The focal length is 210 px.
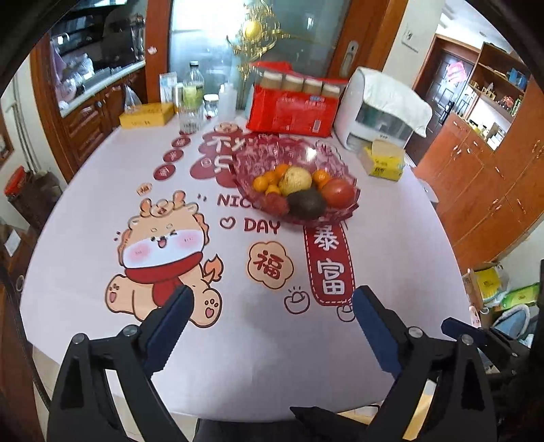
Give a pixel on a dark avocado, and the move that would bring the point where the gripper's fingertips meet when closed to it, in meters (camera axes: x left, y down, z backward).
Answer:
[306,203], offset (-0.063, -0.082, -0.229)

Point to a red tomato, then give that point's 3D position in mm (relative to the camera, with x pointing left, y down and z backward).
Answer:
(338, 192), at (-124, -69, -364)

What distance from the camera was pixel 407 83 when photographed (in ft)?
6.699

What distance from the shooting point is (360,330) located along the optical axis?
31.4 centimetres

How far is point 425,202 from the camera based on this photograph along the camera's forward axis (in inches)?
23.43

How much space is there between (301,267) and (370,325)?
0.934 feet

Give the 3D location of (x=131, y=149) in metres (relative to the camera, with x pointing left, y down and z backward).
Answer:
(0.403, -0.236, -0.476)

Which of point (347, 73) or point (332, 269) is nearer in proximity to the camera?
point (332, 269)

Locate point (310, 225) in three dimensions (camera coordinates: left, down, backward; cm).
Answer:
(-6.6, -0.9, -33.7)

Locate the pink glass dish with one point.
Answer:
[335, 160]

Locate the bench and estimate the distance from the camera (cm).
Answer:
[408,258], 42.9 cm

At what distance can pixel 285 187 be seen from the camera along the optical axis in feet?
1.335

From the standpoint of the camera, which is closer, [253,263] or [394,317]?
[394,317]

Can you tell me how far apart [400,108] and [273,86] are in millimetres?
393

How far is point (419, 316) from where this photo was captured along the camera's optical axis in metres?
0.344

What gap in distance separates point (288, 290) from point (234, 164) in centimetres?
25.3

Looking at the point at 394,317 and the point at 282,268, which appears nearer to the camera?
the point at 394,317

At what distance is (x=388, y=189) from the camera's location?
57.5cm

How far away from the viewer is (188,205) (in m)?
0.399

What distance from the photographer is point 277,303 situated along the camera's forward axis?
32.2 cm

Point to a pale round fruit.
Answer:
(295, 180)

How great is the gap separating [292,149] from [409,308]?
1.522 feet
